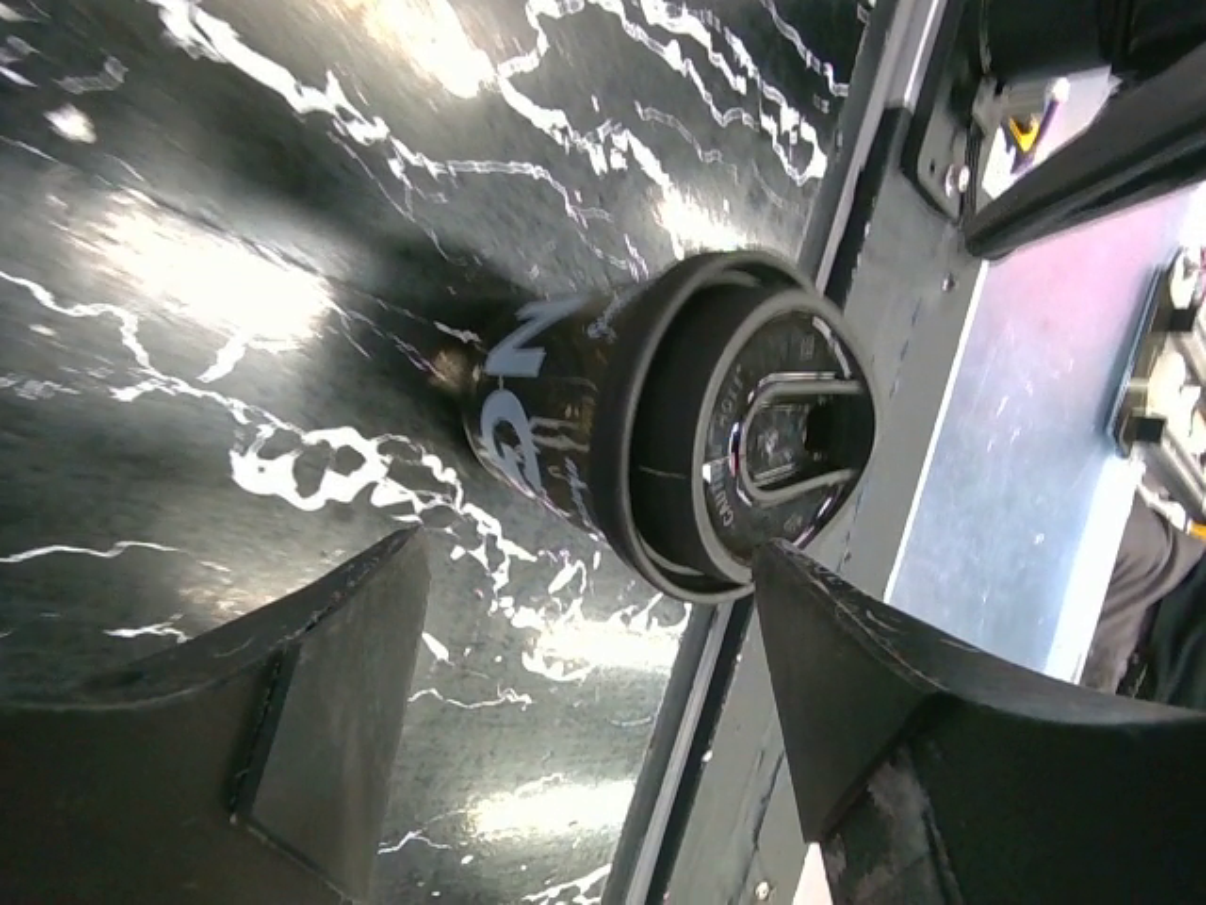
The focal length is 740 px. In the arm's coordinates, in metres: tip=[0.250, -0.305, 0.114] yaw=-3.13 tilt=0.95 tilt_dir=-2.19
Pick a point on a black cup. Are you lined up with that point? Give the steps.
Black cup: pixel (684, 413)
Spot straight below the gripper: (388, 479)
Offset right in the image ≈ 0.018 m
Offset up in the image ≈ 0.028 m
Image right, in the arm's axes = (cos(yaw), sin(yaw)) = (cos(-3.13), sin(-3.13)) = (-1.000, -0.012)
Image up, in the arm's axes = (-sin(yaw), cos(yaw)) = (0.012, -1.000)
Move = offset right × image right + offset up × image up = 0.018 × (-1.000, -0.012) + 0.028 × (0.012, -1.000) = (-0.018, -0.028) m
New position = tip + move = (0.250, -0.305) + (-0.018, -0.028) = (0.232, -0.333) m
Distance to move = √((-0.018)² + (-0.028)²) = 0.033 m
Lined up (within 0.02 m)? 0.033 ≥ 0.02, so no
